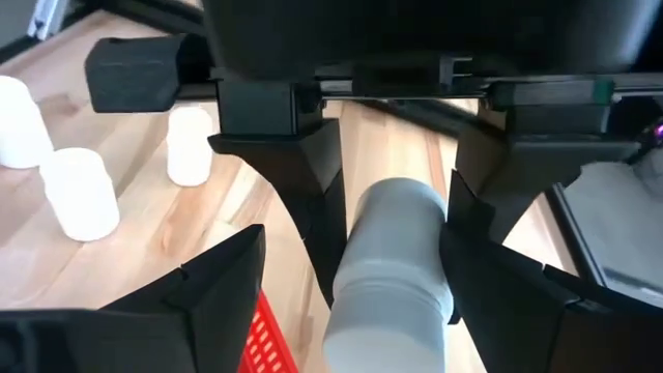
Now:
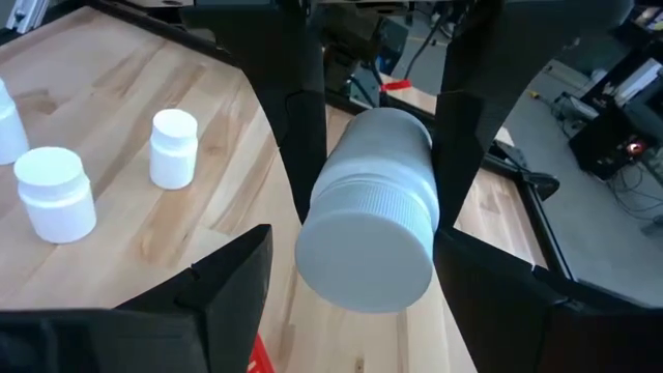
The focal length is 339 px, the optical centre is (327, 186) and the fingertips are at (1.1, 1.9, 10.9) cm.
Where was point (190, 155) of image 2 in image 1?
[206, 153]
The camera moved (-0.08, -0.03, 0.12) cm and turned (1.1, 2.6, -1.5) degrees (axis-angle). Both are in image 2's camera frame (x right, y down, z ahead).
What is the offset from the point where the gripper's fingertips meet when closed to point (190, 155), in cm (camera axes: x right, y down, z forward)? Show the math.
Same point in image 1: (206, 153)
Lens distortion: small
Corrected for the turn = (206, 153) rotated by (-1.1, -2.6, 1.5) degrees = (189, 156)
Disparity in x = 189 - 190 = -1 px, too small to triangulate
Depth by eye ≈ 30.9 cm
Right of the camera = (x - centre x) × depth / focal length = (190 - 327) × 30.9 / 339 = -12.5 cm
Down from the camera = (y - centre y) × depth / focal length = (155 - 186) × 30.9 / 339 = -2.8 cm
From the fingertips = (right, down, depth) - fingertips = (-12.5, -2.8, 30.9) - (1.1, 1.9, 10.9) = (-13.6, -4.7, 20.0) cm
Would the fingertips close on that exact spot? no
